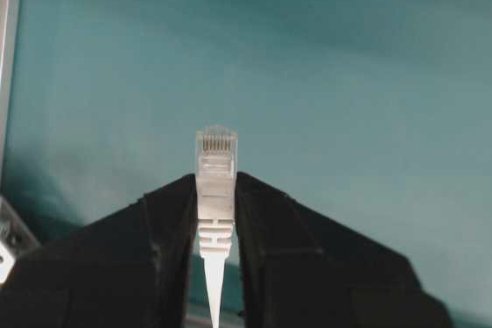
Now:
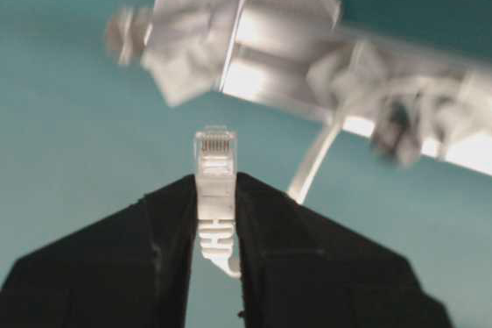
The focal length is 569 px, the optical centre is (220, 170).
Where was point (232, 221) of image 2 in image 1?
moved
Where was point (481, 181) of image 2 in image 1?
out of view
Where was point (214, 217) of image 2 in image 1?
moved
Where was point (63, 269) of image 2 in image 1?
on the gripper
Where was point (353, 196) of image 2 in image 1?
out of view
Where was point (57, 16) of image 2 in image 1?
out of view
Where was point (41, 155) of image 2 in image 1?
out of view
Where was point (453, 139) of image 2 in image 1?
out of view
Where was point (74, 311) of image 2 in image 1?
on the gripper
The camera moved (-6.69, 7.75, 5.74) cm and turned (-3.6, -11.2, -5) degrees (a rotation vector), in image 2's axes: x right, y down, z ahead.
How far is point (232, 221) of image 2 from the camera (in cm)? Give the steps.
Same point in image 1: it moved, so can't triangulate
Estimated depth ≈ 15.8 cm
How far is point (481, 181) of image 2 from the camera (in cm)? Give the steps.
Same point in image 1: out of view, so can't triangulate
Estimated depth ≈ 20.3 cm
